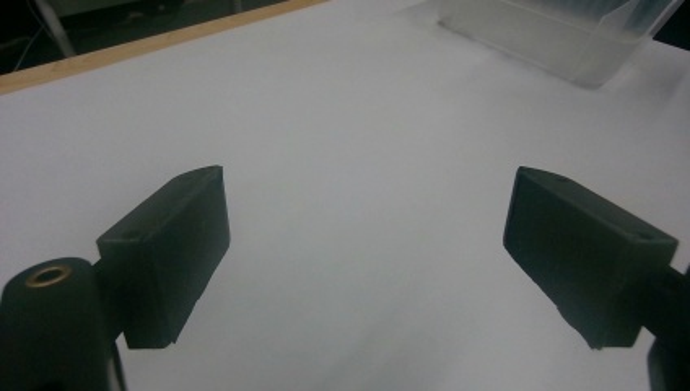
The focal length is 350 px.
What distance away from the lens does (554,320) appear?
19.2 centimetres

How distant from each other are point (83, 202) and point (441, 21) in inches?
16.98

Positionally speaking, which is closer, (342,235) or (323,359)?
(323,359)

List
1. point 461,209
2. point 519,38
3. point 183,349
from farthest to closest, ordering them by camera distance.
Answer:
point 519,38 → point 461,209 → point 183,349

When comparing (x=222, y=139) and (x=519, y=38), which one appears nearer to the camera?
(x=222, y=139)

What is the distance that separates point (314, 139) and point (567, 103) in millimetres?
259

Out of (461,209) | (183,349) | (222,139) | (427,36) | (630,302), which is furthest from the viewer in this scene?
(427,36)

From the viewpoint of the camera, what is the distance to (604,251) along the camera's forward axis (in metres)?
0.063

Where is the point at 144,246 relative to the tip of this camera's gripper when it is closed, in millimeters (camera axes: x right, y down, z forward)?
(-40, 14, -45)

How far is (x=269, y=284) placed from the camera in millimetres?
194

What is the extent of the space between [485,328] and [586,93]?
0.308 meters

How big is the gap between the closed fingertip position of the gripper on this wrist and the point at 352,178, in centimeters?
14.7

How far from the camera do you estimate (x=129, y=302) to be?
0.065 m

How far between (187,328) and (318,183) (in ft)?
0.396

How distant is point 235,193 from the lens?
0.237 m

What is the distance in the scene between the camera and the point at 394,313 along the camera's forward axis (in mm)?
187

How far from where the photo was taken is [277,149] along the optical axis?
27.0 cm

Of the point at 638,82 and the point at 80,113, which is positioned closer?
the point at 80,113

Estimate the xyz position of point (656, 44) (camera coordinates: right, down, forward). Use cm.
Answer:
(41.5, -20.1, 46.7)

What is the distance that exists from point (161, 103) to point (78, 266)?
0.904 feet

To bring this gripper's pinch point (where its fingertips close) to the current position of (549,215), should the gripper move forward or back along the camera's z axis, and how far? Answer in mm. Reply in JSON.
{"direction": "back", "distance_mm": 32}

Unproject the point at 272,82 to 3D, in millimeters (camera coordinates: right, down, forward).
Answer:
(-69, -107, 333)

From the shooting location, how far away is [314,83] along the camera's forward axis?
1.108 feet

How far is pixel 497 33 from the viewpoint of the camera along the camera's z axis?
404 mm

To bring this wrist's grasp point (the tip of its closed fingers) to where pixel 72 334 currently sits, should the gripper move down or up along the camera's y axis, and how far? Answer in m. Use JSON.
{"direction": "down", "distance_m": 0.024}

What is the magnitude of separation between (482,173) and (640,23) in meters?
0.258

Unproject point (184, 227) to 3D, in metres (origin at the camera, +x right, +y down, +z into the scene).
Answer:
(-0.034, 0.007, 0.075)
